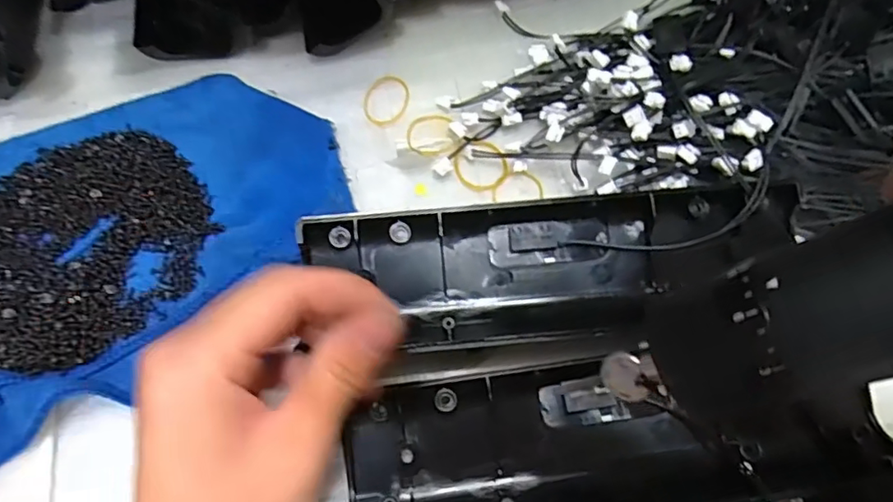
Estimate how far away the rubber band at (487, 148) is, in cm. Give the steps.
Edges: (458, 181), (501, 150)
True size ≈ 3.0 cm
Size in pixels = √((501 - 458)² + (181 - 150)²) = 53 px
Focal length ≈ 570 px
Depth = focal length · true size / size in pixels = 570 · 3.0 / 53 = 32.3 cm
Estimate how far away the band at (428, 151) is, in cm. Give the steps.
Edges: (405, 132), (448, 132)
True size ≈ 2.4 cm
Size in pixels = 448 - 405 = 43 px
Depth = focal length · true size / size in pixels = 570 · 2.4 / 43 = 31.8 cm
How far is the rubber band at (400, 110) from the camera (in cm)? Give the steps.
Edges: (386, 75), (386, 125)
True size ≈ 2.9 cm
Size in pixels = 125 - 75 = 50 px
Depth = focal length · true size / size in pixels = 570 · 2.9 / 50 = 33.1 cm
